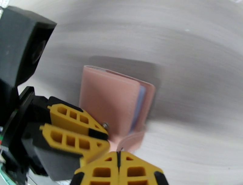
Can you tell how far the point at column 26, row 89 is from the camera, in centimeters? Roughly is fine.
11 cm, roughly.

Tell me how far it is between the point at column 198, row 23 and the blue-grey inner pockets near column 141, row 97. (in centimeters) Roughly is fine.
Somewhere around 10 cm.

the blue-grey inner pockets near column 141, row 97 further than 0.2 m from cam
No

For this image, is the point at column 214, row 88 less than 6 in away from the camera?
Yes

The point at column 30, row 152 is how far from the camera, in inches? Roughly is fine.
Looks like 3 in.

